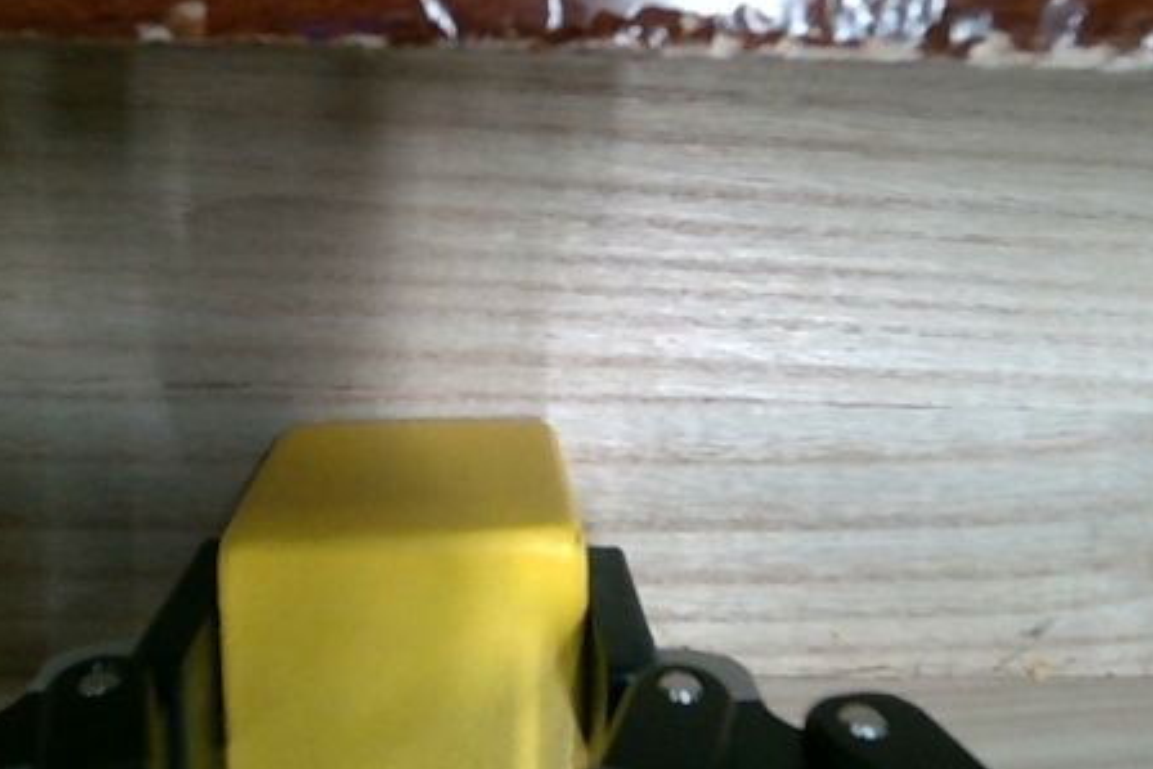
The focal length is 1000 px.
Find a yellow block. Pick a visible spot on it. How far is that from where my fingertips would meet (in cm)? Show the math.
Where the fingertips would meet: pixel (419, 600), depth ~ 16.4 cm
Yellow block: pixel (402, 556), depth ~ 13.2 cm
Ahead = object depth - fingertip depth = 13.2 - 16.4 = -3.2 cm
Right of the fingertips ~ 0.0 cm
Down from the fingertips ~ -1.8 cm
Distance = sqrt(ahead**2 + right**2 + down**2) = sqrt((-3.2)**2 + 0.0**2 + (-1.8)**2) = 3.7 cm
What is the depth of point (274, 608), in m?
0.131
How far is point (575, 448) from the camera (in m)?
0.180
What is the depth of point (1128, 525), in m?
0.189
